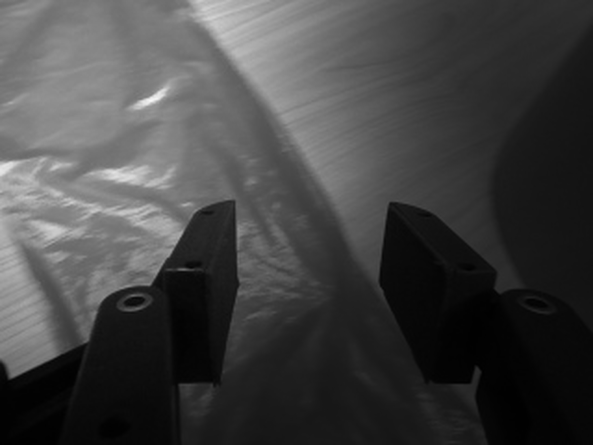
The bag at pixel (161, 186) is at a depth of 16.3 cm.
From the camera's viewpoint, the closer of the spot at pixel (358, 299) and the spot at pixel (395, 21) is the spot at pixel (358, 299).
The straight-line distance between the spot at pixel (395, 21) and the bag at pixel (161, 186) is 17.0 cm.
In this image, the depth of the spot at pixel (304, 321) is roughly 14.6 cm.
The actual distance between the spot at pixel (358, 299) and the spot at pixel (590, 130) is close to 9.5 cm.
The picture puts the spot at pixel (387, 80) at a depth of 21.2 cm.
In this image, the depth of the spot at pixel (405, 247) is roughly 9.4 cm.
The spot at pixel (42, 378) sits 6.1 cm from the camera.
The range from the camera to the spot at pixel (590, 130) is 13.5 cm.
